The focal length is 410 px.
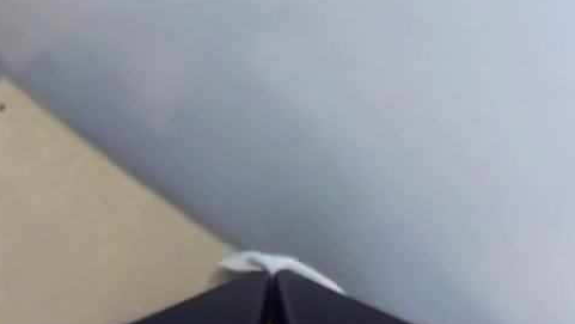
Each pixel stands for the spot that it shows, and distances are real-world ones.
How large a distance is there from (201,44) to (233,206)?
0.783 feet

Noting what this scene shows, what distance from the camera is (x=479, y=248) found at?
48.4 cm

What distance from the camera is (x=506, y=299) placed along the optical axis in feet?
1.77

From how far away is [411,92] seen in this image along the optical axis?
0.37 metres

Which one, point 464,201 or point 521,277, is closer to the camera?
point 464,201

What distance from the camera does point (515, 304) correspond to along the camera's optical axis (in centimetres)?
54.3

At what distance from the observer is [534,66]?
0.32 meters

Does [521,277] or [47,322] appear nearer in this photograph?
[47,322]

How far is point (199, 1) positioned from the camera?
1.212 ft

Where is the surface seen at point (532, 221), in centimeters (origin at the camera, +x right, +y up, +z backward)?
(29.5, -7.0, -43.0)

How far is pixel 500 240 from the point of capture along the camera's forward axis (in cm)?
46.6

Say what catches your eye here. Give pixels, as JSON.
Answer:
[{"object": "t-shirt", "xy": [281, 263]}]

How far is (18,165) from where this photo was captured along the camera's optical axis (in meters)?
0.30

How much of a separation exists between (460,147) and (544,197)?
127 millimetres

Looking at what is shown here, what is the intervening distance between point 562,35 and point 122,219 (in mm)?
421

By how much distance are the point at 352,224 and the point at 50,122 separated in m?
0.37

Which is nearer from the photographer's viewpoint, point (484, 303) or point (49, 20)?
point (49, 20)

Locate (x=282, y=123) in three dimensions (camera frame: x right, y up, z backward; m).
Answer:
(-0.005, 0.041, -0.442)
